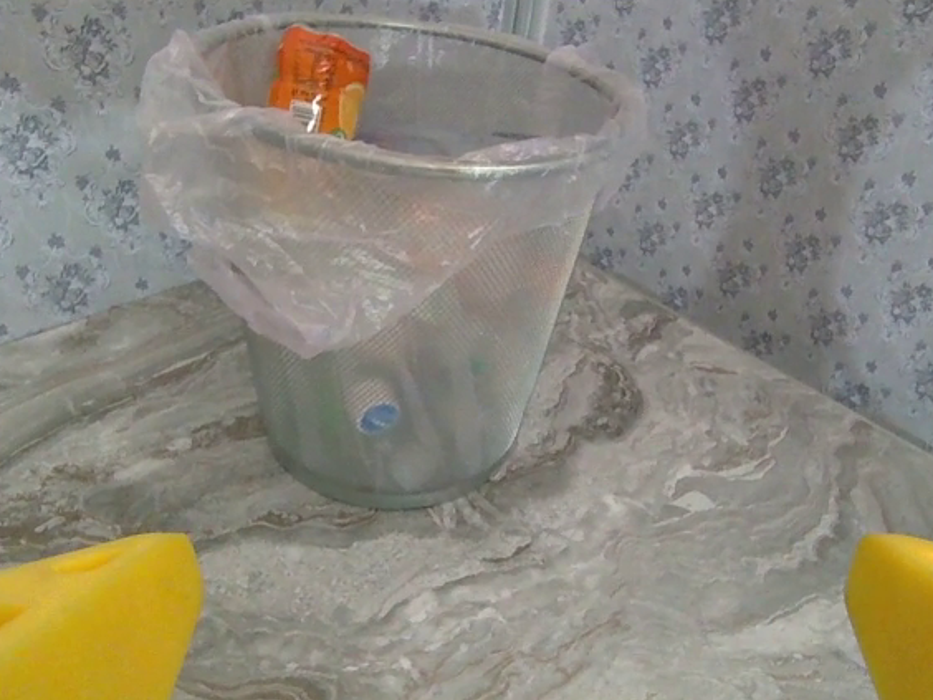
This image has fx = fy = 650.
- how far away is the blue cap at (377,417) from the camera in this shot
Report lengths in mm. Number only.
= 409
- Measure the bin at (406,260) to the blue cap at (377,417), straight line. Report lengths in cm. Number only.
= 12.8
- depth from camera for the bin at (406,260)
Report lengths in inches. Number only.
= 12.7
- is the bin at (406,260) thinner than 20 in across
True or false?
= true
